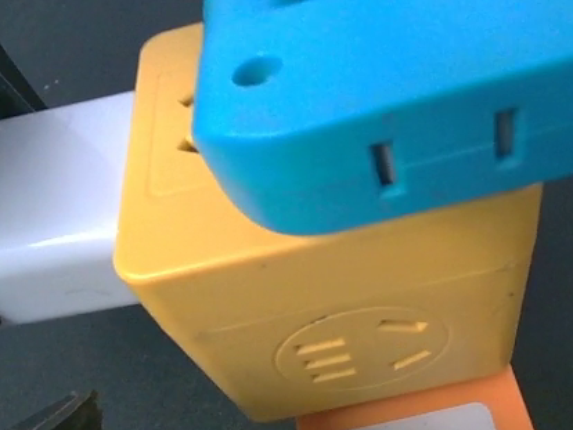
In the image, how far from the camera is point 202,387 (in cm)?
16.0

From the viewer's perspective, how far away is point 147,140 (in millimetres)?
93

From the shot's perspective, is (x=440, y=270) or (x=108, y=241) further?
(x=108, y=241)

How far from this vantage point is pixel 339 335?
9.1 cm

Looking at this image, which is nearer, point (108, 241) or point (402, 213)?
point (402, 213)

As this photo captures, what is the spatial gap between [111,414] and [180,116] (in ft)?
0.354

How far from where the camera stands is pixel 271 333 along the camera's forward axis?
89mm

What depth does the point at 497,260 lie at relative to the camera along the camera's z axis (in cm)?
8.1

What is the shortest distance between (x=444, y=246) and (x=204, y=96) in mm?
39

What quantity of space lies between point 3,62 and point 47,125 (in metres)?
0.025

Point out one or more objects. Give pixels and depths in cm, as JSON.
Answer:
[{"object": "blue adapter", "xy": [449, 57], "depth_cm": 5.3}, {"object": "cube", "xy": [338, 292], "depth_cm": 8.1}]

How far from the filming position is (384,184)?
0.201 feet

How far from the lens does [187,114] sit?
93 millimetres

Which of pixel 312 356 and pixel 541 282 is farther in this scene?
pixel 541 282

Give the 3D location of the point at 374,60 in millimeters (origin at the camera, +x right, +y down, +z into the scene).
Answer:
(9, -16, 56)

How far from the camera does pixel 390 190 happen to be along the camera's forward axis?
0.061m

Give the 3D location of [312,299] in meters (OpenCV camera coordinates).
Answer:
(0.004, 0.013, 0.082)

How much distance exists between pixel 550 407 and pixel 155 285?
108 mm
